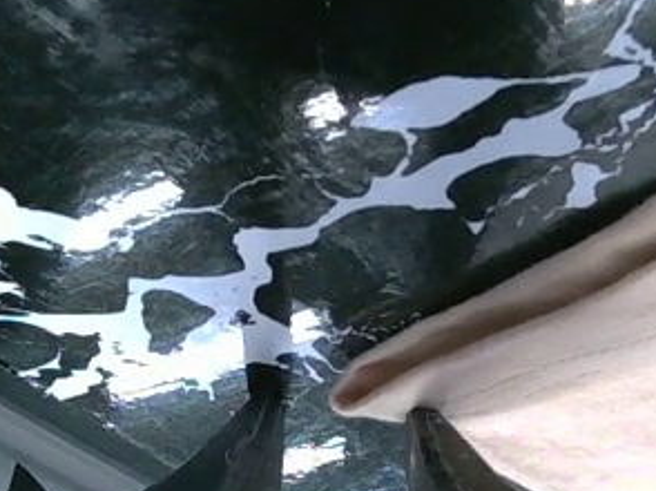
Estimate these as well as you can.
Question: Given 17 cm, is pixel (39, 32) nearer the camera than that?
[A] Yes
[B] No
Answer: [A] Yes

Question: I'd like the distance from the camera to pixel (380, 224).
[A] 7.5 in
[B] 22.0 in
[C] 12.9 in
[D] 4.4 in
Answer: [D] 4.4 in

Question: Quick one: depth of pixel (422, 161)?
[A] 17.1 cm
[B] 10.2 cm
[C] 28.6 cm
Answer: [B] 10.2 cm

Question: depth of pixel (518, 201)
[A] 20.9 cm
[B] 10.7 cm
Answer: [B] 10.7 cm

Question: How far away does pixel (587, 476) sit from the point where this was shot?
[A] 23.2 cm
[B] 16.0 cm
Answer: [B] 16.0 cm

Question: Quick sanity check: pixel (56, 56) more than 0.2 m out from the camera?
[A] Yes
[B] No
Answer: [B] No

